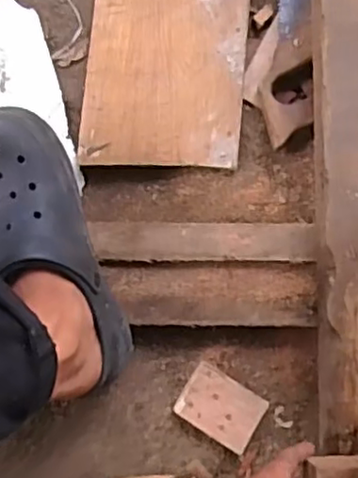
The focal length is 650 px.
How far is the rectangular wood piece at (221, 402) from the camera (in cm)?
65.1
